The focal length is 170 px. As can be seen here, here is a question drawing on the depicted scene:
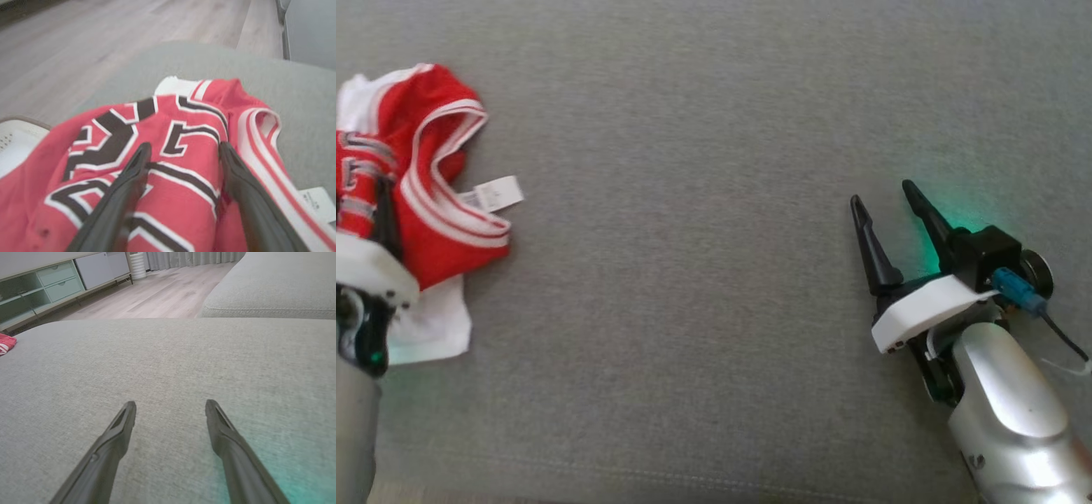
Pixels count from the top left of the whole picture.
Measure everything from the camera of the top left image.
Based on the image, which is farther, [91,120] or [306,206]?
[91,120]

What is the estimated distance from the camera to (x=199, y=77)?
0.773 ft

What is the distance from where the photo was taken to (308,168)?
13.8cm

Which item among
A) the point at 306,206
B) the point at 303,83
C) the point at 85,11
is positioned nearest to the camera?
the point at 306,206

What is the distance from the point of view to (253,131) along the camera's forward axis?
0.378 feet

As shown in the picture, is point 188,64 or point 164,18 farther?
point 164,18

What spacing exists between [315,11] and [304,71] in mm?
733

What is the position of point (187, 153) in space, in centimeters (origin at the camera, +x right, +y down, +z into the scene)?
(1.1, 1.6, 9.7)

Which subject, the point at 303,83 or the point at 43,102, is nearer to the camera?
the point at 303,83

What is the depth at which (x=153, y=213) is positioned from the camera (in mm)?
77

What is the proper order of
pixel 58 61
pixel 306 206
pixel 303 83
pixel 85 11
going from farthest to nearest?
pixel 85 11, pixel 58 61, pixel 303 83, pixel 306 206

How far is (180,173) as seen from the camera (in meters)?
0.09

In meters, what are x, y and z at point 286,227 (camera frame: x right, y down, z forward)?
(0.040, 0.035, 0.052)

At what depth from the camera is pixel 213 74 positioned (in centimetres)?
23.9

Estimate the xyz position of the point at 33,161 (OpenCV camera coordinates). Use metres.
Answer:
(-0.095, 0.025, 0.127)

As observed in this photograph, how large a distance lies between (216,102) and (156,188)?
9.0cm

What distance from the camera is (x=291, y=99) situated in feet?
0.65

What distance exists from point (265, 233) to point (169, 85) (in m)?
0.15

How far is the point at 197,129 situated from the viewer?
0.11 metres

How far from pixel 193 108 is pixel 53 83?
0.92 metres

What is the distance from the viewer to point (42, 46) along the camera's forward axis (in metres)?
1.05

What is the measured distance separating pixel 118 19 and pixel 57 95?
0.84 m

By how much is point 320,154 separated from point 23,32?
1.61 m
